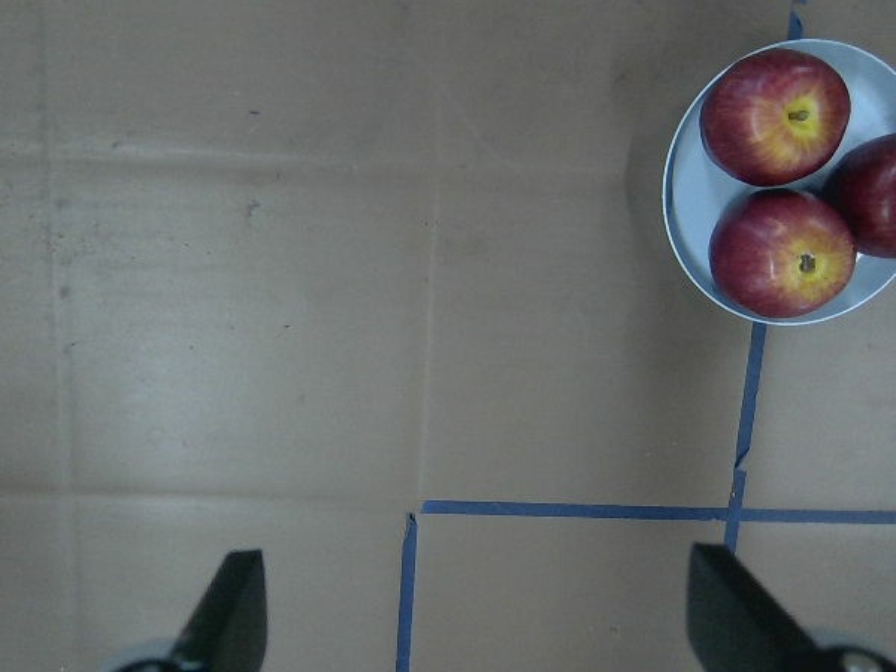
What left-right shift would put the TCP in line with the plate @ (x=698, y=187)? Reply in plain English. 17.0 centimeters right, more or less.
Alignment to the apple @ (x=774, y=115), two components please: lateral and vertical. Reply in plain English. Roughly 18.6 centimeters right and 14.8 centimeters up.
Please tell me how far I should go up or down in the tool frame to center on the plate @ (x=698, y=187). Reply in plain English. It's 11.4 centimeters up.
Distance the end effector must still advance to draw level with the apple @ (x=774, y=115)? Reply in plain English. 24.3 centimeters or so.
